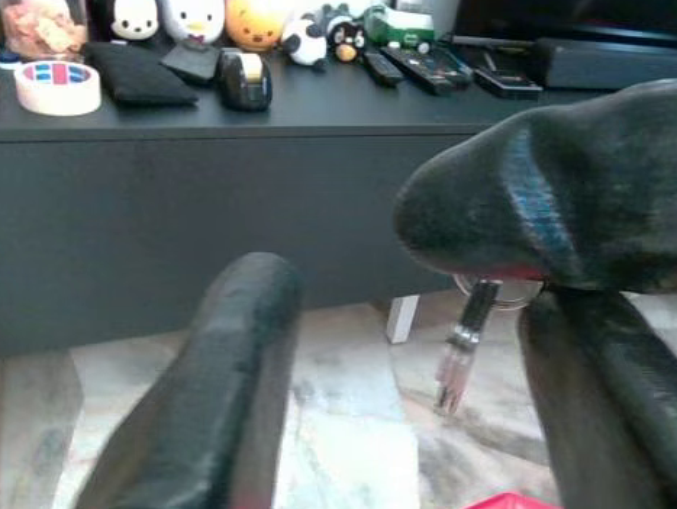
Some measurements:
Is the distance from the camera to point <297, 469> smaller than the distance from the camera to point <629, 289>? nope
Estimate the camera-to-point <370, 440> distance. approx. 107.4cm
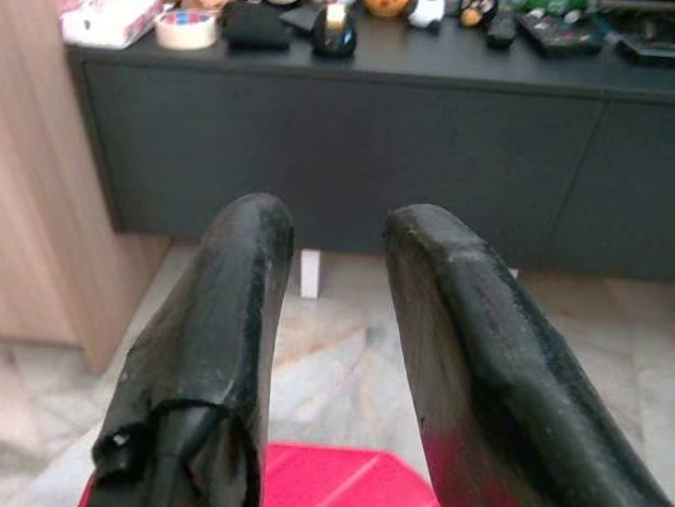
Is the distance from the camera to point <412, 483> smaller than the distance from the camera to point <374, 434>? yep
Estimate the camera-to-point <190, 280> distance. approx. 6.7cm
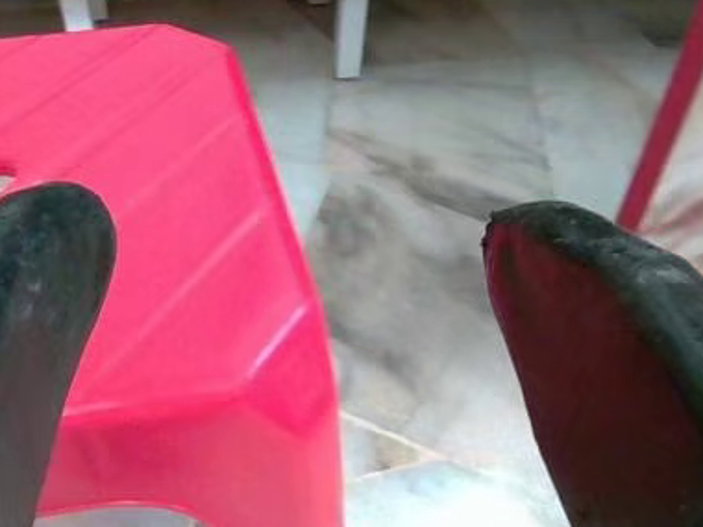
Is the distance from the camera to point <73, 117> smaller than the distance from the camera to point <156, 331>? nope
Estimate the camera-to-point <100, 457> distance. approx. 24.8cm
